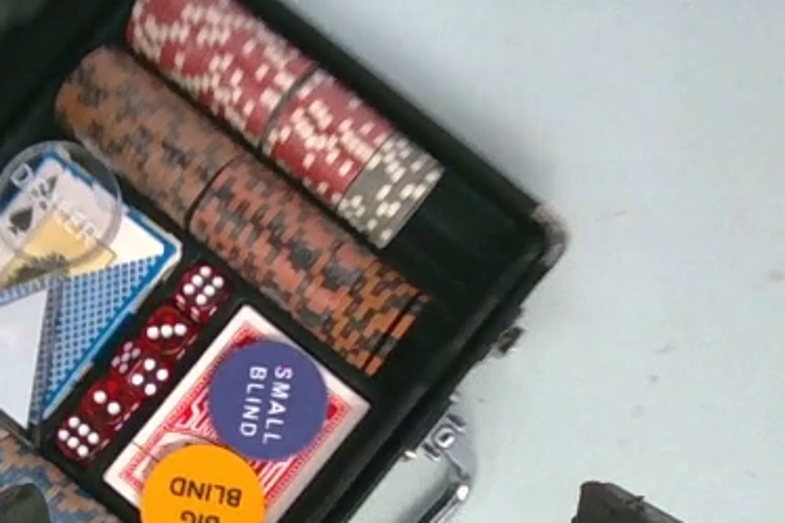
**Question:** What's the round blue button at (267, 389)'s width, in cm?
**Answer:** Just about 4.6 cm.

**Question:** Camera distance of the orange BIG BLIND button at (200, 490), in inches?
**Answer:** 14.0 in or so.

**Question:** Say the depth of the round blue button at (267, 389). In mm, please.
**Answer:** About 358 mm.

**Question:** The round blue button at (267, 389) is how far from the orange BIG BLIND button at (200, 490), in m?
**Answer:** Best guess: 0.048 m.

